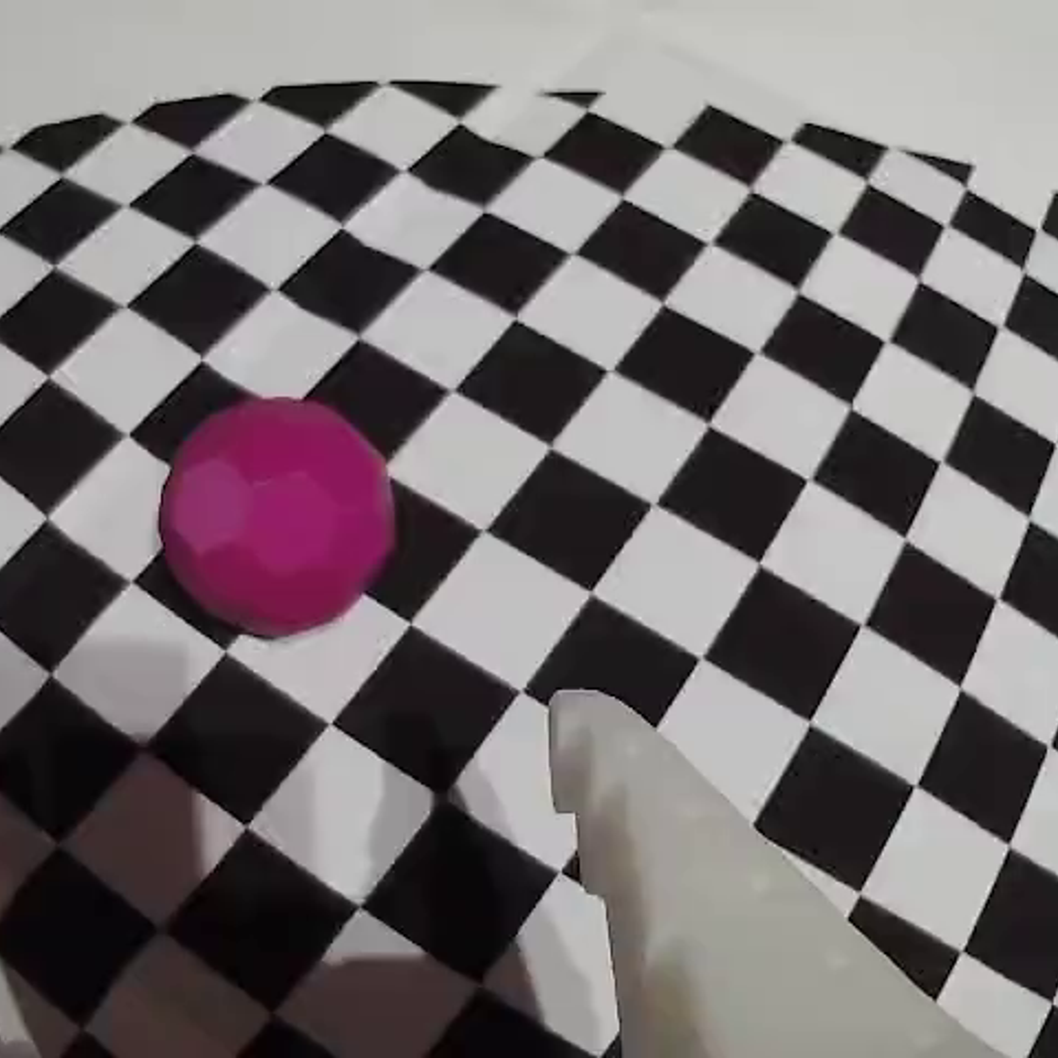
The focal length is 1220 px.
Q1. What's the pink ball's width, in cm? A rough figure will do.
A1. 3cm

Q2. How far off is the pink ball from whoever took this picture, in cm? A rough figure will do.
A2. 16cm

